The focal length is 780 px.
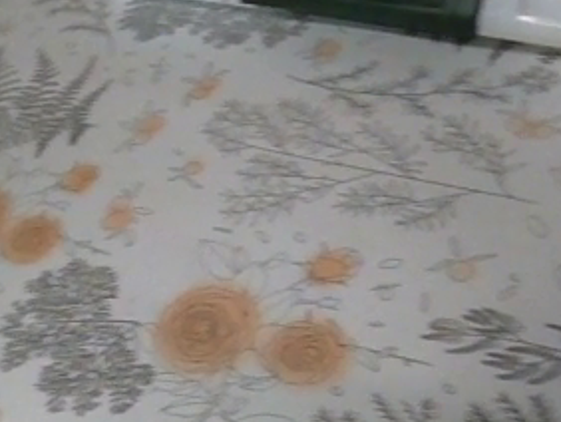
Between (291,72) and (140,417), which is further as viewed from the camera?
(291,72)

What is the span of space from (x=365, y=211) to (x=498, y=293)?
64mm

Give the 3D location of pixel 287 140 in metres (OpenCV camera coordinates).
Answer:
(0.003, -0.032, 0.357)

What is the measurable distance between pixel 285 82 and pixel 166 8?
0.109 m

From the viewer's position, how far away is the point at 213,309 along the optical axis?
304 mm

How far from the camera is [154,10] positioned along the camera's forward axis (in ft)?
1.481

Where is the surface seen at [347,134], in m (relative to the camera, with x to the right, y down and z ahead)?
(0.029, -0.034, 0.352)

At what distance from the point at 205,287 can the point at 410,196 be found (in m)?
0.091

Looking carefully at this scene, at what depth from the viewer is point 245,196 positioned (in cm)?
34.0

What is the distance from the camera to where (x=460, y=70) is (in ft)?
1.186

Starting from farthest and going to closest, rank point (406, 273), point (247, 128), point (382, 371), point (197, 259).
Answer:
point (247, 128)
point (197, 259)
point (406, 273)
point (382, 371)

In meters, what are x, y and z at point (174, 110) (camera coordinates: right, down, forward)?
(-0.054, -0.050, 0.389)

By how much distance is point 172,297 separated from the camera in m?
0.313

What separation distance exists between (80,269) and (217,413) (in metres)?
0.100

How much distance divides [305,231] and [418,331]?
0.217 ft

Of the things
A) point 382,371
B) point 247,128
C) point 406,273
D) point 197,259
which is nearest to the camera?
point 382,371

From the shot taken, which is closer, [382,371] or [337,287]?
[382,371]

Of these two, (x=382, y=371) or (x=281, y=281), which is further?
(x=281, y=281)

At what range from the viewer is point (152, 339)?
11.86 inches

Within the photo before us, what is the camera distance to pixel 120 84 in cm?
41.3

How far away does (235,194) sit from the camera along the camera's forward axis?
1.124 ft

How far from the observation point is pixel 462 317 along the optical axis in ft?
0.917

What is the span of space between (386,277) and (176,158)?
12.3 cm
